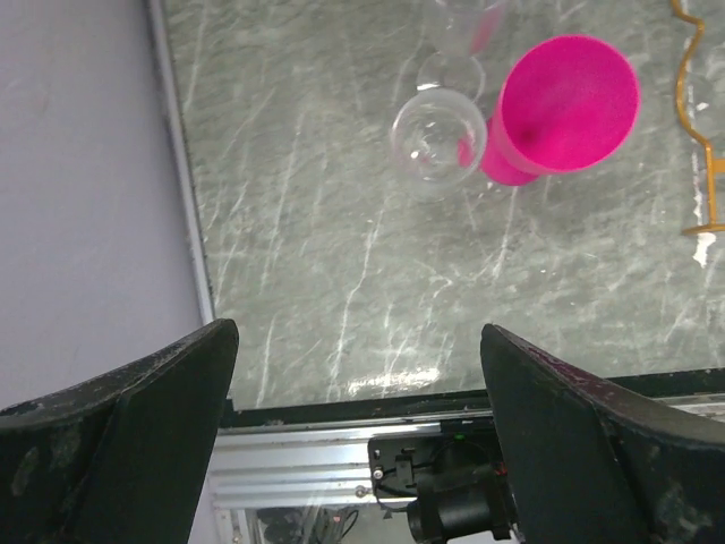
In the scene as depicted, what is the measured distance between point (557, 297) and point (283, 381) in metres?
0.31

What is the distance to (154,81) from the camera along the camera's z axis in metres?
0.49

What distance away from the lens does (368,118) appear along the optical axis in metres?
0.45

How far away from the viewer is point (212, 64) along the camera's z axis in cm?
46.7

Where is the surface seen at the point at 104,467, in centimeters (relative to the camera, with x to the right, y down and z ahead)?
(-4.6, 3.5, 7.9)

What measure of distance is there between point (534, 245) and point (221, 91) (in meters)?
0.36

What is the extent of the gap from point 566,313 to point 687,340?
118mm

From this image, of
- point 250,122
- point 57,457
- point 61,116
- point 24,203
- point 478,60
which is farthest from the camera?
point 250,122

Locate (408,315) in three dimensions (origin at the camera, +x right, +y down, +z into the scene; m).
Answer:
(0.050, 0.043, 0.470)

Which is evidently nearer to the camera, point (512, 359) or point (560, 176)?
point (512, 359)

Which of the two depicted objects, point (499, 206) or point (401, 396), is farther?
point (401, 396)

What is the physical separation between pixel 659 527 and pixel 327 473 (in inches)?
18.78

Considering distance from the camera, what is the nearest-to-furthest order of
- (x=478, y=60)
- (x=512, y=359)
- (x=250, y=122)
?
(x=512, y=359), (x=478, y=60), (x=250, y=122)

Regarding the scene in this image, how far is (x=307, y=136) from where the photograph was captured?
1.517ft

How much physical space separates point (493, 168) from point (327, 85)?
188mm

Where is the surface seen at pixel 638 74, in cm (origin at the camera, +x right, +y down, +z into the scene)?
(26.2, -19.0, 41.5)

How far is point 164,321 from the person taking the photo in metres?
0.47

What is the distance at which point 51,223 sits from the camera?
1.106 feet

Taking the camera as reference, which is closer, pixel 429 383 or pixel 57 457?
pixel 57 457

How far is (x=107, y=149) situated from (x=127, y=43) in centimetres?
13.1

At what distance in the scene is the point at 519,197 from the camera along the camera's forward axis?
44.2 cm

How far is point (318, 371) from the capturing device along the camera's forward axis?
49.0 centimetres

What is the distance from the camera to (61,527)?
0.07m
